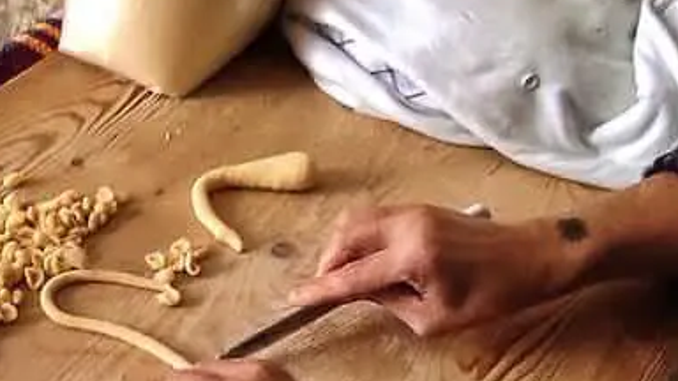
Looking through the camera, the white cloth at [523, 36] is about 129 cm away.
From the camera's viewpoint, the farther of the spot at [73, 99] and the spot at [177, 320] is the spot at [73, 99].
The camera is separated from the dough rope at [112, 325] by 114 cm.
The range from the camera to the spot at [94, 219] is 122 cm.
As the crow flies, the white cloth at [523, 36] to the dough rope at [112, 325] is 35 cm.
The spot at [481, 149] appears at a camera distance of 131 cm.
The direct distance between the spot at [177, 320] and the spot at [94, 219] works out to 10 cm.
